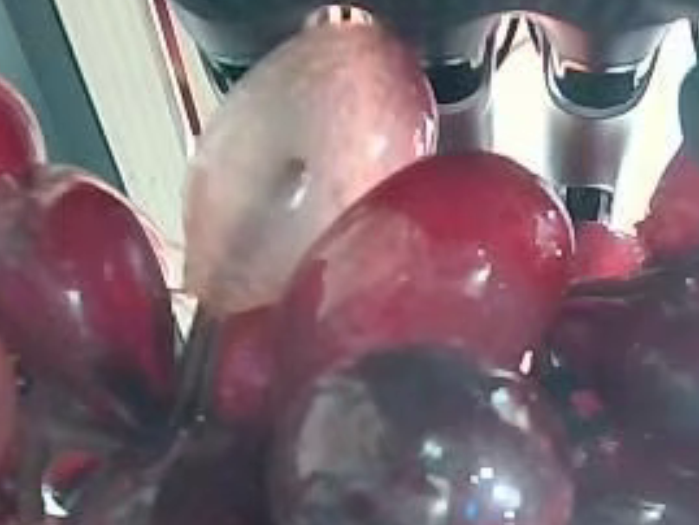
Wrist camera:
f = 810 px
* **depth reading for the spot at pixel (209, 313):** 8.2 cm
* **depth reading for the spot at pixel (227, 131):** 8.5 cm
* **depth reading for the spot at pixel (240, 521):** 6.8 cm
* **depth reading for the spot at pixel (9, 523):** 7.6 cm
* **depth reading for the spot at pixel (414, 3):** 7.7 cm
